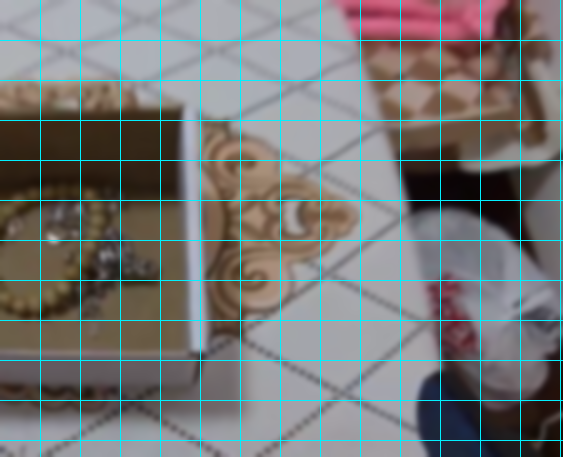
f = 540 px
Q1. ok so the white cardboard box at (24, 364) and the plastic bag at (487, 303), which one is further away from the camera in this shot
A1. the plastic bag

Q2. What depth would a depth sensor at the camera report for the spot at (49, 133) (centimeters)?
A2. Roughly 25.1 centimeters from the viewpoint.

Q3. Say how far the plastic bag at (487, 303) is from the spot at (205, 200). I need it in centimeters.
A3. 44.2 centimeters

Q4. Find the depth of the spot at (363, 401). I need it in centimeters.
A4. Approximately 27.3 centimeters.

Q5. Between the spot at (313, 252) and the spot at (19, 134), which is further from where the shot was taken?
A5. I'd go with the spot at (313, 252).

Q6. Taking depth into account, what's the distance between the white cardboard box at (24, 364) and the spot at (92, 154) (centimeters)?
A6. I get 12.2 centimeters.

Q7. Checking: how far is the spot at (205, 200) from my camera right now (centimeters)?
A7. 31.2 centimeters.

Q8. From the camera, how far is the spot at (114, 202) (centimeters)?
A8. About 29.3 centimeters.

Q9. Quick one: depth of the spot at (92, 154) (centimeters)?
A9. 27.2 centimeters or so.

